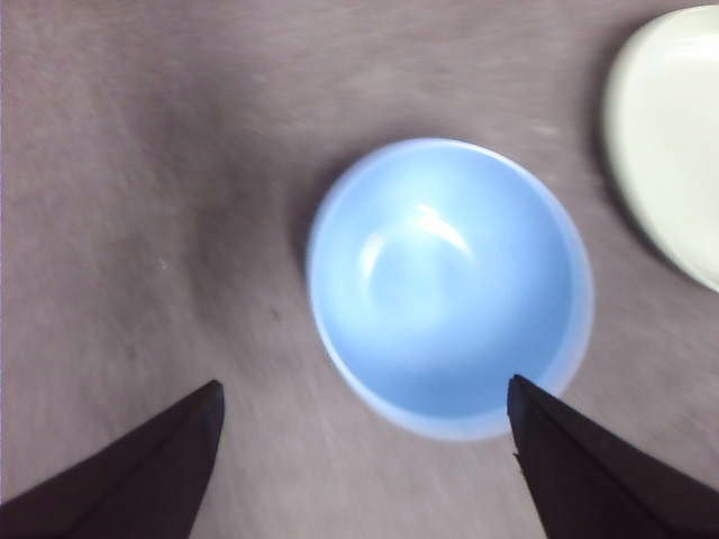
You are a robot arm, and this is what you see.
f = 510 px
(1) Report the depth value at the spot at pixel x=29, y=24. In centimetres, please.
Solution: 27.8 cm
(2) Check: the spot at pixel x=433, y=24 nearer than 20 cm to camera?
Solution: No
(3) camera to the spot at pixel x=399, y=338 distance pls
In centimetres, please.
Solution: 27.6 cm
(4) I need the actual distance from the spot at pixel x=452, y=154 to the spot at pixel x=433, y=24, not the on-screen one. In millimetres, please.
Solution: 119 mm
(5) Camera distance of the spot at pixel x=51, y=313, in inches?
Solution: 10.1 in
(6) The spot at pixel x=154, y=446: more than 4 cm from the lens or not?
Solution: Yes
